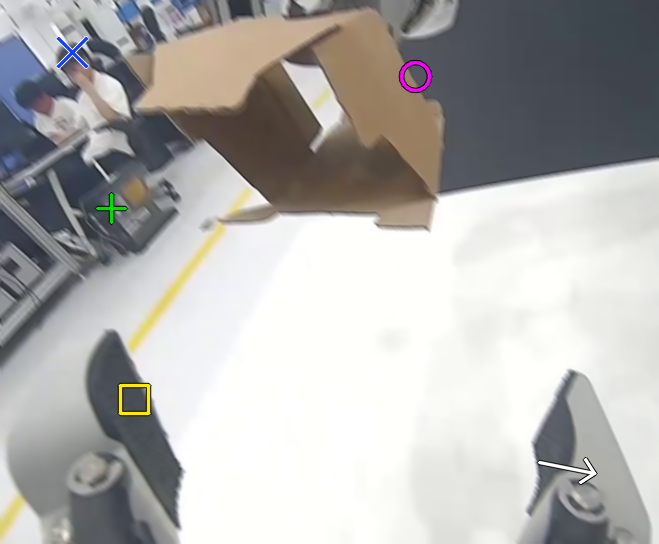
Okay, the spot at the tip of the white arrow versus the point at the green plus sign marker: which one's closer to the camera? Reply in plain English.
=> Going with the spot at the tip of the white arrow.
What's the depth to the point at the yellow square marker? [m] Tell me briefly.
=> Roughly 0.098 m.
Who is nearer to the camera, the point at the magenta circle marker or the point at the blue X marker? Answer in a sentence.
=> The nearer one is the point at the magenta circle marker.
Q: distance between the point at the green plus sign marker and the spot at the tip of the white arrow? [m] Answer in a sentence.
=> I get 3.180 m.
